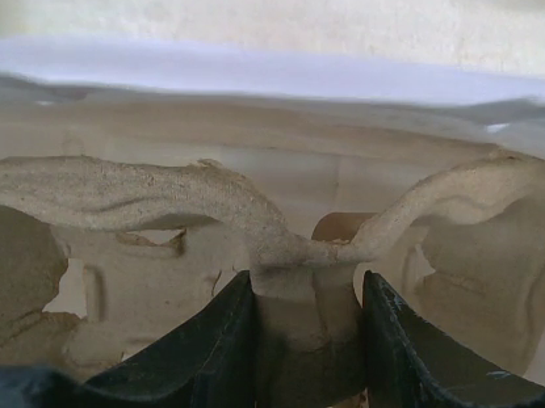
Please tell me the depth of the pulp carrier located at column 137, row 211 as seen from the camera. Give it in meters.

0.116 meters

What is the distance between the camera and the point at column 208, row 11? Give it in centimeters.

30.7 centimeters

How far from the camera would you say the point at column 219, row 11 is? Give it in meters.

0.307 meters

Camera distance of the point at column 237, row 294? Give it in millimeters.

123 millimeters

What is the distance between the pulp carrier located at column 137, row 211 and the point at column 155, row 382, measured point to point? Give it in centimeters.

5.0 centimeters

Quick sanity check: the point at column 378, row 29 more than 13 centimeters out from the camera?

yes

